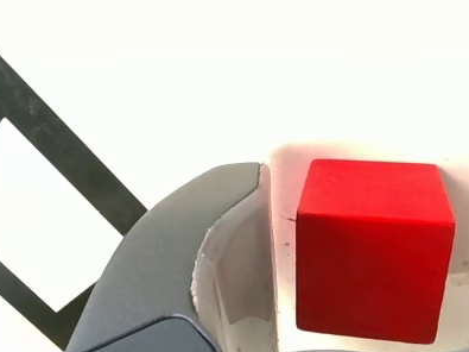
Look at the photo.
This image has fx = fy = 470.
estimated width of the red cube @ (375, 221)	4 centimetres
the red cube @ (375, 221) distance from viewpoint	12 centimetres
